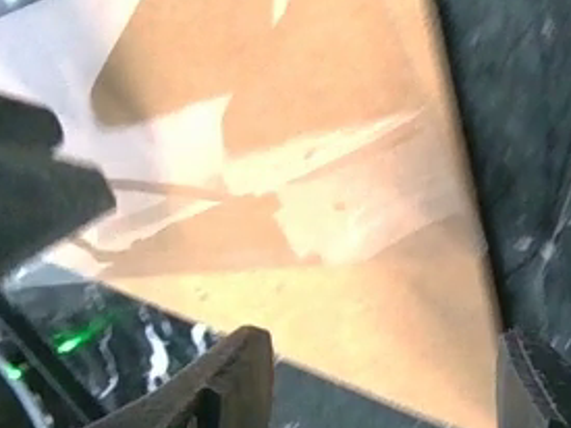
Along the camera's viewing axis, the surface at 237,304 is 251 millimeters out.
The depth of the surface at 158,142 is 245 millimeters.
The surface at 158,163 lies at roughly 250 millimeters from the camera.
